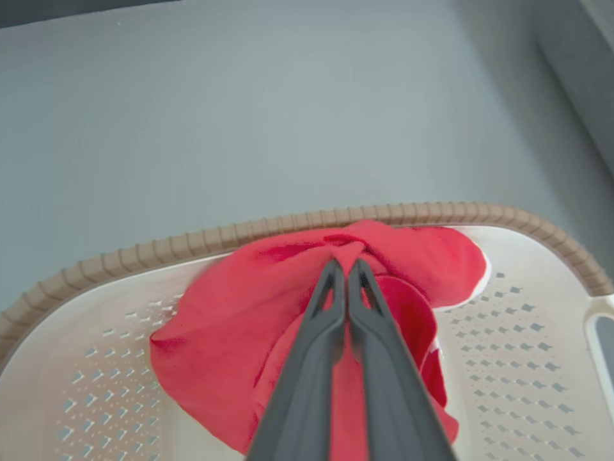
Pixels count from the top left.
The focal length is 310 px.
how much deeper in the frame is the spot at (604, 248) than the spot at (556, 239)
1. 169 mm 2. 415 mm 3. 265 mm
1
distance from the spot at (604, 248) to the spot at (49, 40)?
1. 367 mm 2. 660 mm
2
I'm trying to figure out if the spot at (21, 141) or the spot at (504, 331) is closer to the camera. Which?
1. the spot at (504, 331) 2. the spot at (21, 141)
1
Find the real distance, not the image one, between the spot at (21, 141) and the spot at (332, 29).
1. 364 mm 2. 241 mm
1
Compute the depth of the spot at (332, 29) in camera coordinates.
1. 1570 mm 2. 403 mm 3. 3100 mm 4. 795 mm
2
Estimate the distance from the camera to the spot at (467, 328).
1. 124 mm 2. 365 mm 3. 212 mm 4. 72 mm
3
need distance the spot at (467, 328) to the spot at (504, 331)
1. 17 mm 2. 32 mm
2
How far from the camera would you say the spot at (49, 40) is?
1. 364 mm 2. 177 mm
1
